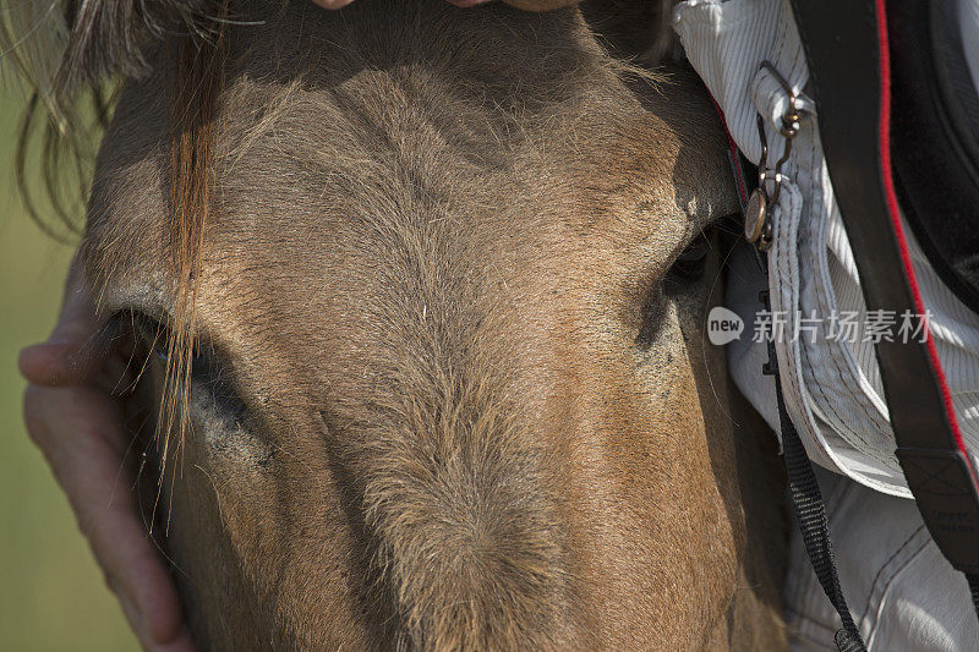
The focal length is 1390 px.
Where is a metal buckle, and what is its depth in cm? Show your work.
Location: (774, 174)
Opposite edges: (759, 250), (788, 83)
Size in pixels = sqrt((788 - 759)**2 + (250 - 83)**2) = 169 px
Actual size ~ 6.2 cm
Distance from the camera = focal length * actual size / size in pixels = 1390 * 6.2 / 169 = 51.0 cm
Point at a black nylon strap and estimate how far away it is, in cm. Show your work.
Location: (813, 515)
Opposite edges: (769, 339), (849, 650)
Size in pixels = sqrt((849 - 769)**2 + (650 - 339)**2) = 321 px
Actual size ~ 12.7 cm
Distance from the camera = focal length * actual size / size in pixels = 1390 * 12.7 / 321 = 55.0 cm
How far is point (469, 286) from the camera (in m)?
0.53
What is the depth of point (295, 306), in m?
0.54
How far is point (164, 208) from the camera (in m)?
0.56
